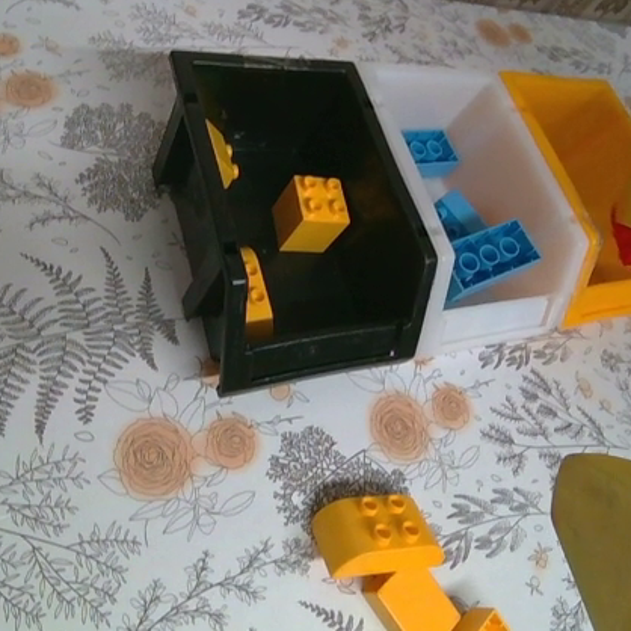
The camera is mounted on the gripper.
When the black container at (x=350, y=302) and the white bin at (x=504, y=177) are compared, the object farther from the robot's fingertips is the white bin.
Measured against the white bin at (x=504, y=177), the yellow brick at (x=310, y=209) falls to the left in the image.
